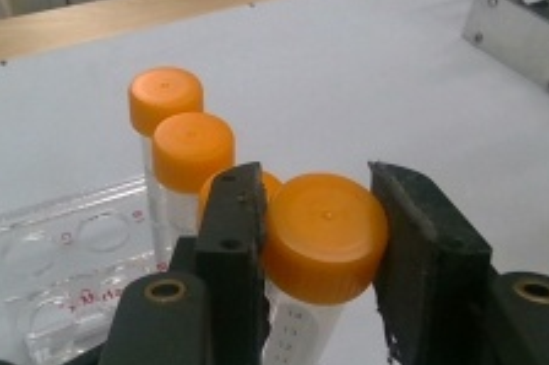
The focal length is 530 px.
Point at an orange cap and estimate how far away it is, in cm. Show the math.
Pixel: (165, 91)
Edge pixels: (131, 111), (197, 78)
Size in pixels = sqrt((197 - 131)**2 + (111 - 78)**2) = 74 px
True size ~ 2.1 cm
Depth = focal length * true size / size in pixels = 530 * 2.1 / 74 = 15.0 cm
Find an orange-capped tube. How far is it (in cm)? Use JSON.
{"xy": [314, 280], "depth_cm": 9.0}
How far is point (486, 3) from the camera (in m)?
0.394
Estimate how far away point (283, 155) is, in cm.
31.5
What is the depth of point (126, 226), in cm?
17.7
